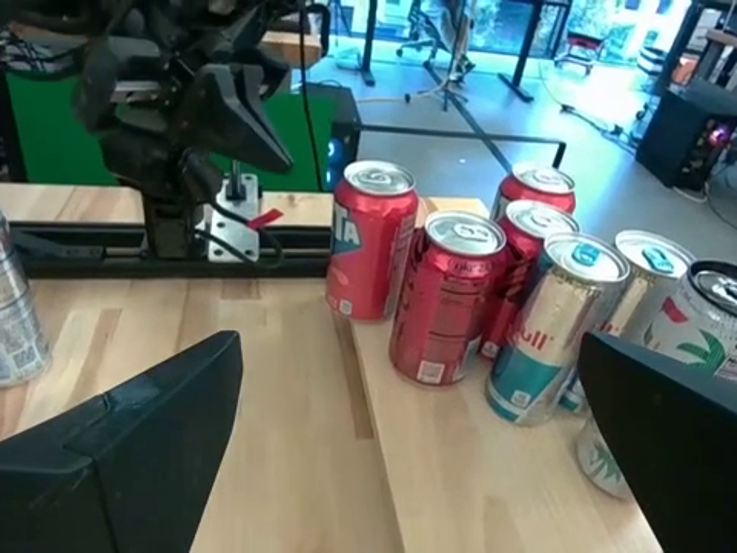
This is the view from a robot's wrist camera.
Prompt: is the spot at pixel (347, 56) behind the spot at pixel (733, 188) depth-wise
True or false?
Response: true

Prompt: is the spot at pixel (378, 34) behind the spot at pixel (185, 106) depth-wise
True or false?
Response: true

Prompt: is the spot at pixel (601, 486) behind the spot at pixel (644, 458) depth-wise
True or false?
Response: true

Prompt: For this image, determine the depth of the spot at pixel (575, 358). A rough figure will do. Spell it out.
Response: thirty-two centimetres

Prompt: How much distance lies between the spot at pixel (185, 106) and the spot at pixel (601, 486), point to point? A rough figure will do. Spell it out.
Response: thirty-six centimetres

